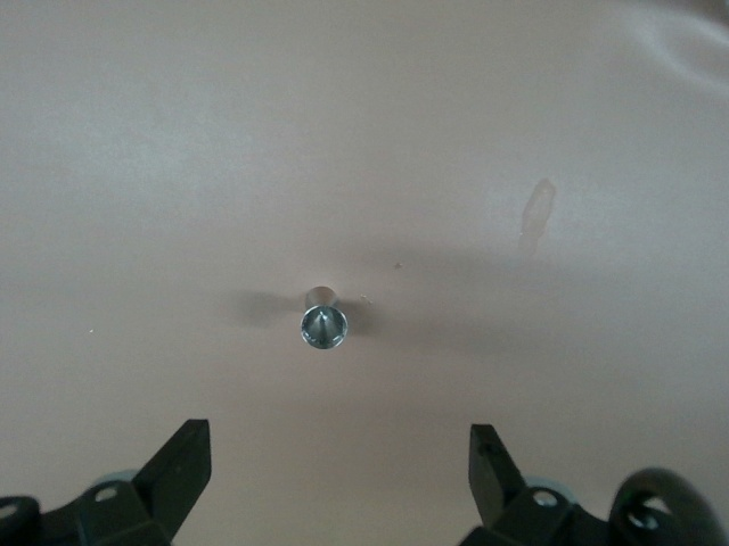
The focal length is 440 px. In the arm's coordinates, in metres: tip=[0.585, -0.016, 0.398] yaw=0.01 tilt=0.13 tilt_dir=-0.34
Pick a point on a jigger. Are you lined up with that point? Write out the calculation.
Jigger: at (321, 322)
Where the gripper would land: (319, 285)
Error right in the picture ≈ -0.001 m
Error up in the picture ≈ -0.024 m
Picture right, in the arm's axes = (cos(yaw), sin(yaw)) = (cos(0.01), sin(0.01)) = (1.000, 0.010)
Picture up, in the arm's axes = (-sin(yaw), cos(yaw)) = (-0.010, 1.000)
Move = error right × picture right + error up × picture up = -0.001 × (1.000, 0.010) + (-0.024) × (-0.010, 1.000) = (-0.001, -0.024) m
New position = tip + move = (0.585, -0.016) + (-0.001, -0.024) = (0.584, -0.040) m
Length of the move = √((-0.001)² + (-0.024)²) = 0.024 m
Lined up (within 0.02 m)? 0.024 ≥ 0.02, so no
